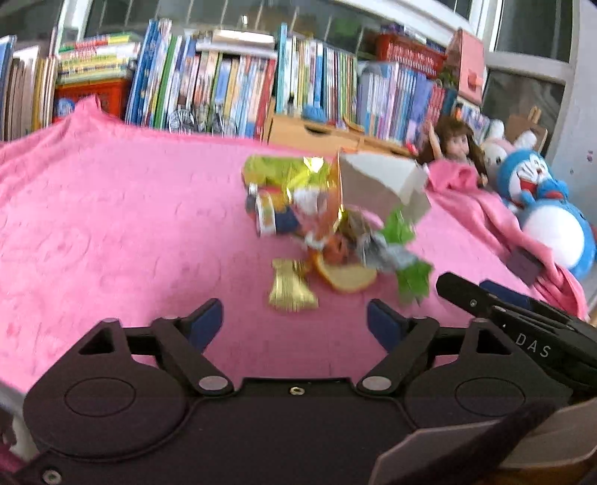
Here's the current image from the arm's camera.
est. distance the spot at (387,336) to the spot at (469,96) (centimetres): 88.2
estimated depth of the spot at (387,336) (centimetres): 11.2
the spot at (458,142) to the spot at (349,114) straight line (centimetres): 31.5
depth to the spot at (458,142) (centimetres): 61.5
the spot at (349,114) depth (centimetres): 72.6
